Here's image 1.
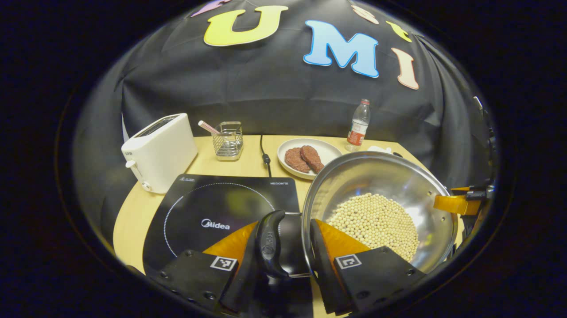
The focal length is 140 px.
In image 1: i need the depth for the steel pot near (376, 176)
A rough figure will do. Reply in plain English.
The depth is 222mm.

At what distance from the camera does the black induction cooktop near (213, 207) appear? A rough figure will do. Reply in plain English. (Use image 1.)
Maybe 218mm.

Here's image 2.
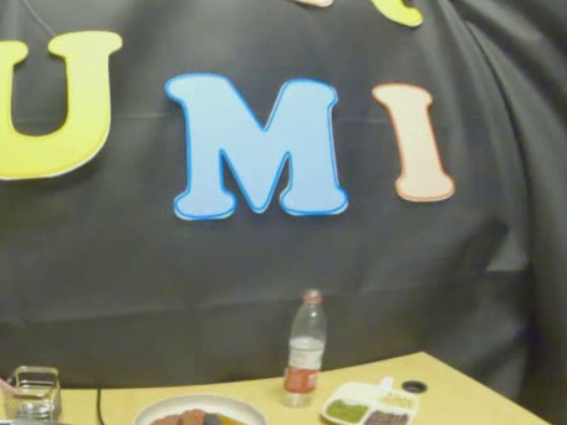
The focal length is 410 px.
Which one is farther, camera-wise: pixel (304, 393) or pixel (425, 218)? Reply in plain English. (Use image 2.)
Pixel (425, 218) is deeper.

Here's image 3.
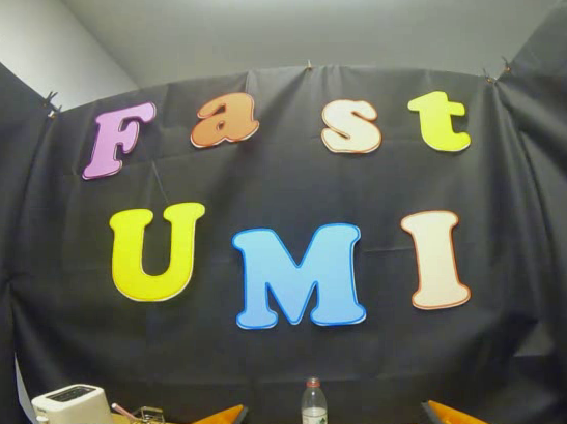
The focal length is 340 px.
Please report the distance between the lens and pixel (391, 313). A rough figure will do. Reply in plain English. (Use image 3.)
That's 791mm.

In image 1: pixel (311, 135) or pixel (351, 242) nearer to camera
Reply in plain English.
Pixel (351, 242), it seems.

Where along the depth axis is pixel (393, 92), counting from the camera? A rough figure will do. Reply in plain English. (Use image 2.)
Around 941mm.

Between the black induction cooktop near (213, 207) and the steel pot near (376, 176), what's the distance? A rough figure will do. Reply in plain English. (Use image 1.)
Around 307mm, point to point.

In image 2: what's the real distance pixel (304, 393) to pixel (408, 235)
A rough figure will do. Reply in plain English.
Just about 468mm.

